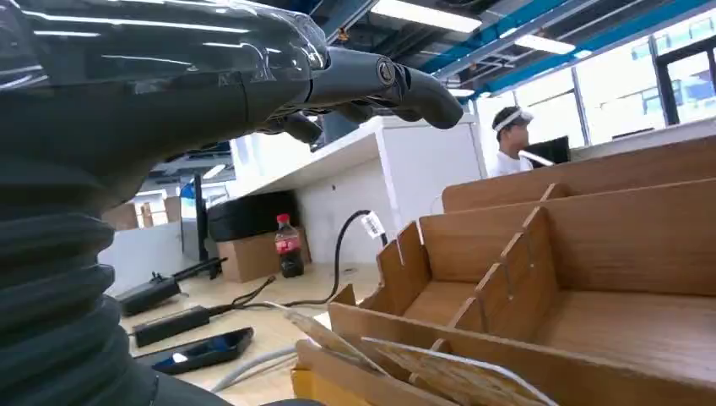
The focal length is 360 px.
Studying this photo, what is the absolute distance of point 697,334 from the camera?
0.139 meters

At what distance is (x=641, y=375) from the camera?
0.094 m

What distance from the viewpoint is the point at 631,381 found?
3.77 inches

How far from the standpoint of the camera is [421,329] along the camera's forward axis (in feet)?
0.520
